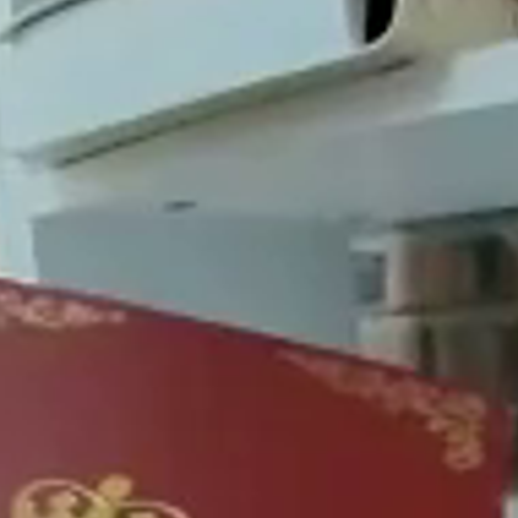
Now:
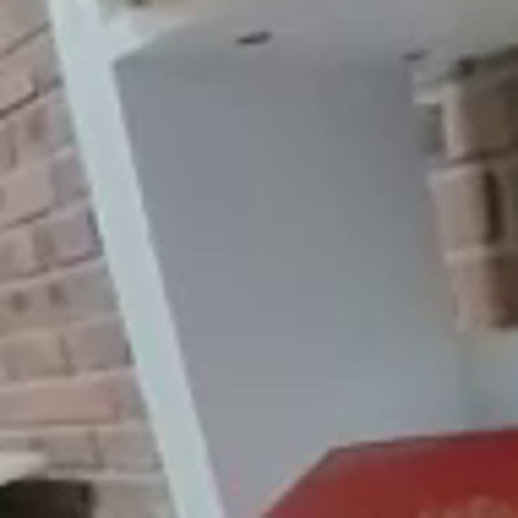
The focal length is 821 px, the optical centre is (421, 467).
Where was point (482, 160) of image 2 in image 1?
[420, 314]
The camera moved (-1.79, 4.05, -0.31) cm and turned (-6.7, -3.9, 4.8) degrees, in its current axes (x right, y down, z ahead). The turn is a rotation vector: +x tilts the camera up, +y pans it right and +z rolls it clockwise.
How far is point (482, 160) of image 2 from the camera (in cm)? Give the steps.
Same point in image 1: (420, 314)
Lens distortion: too large to triangulate
Depth ~ 55.1 cm
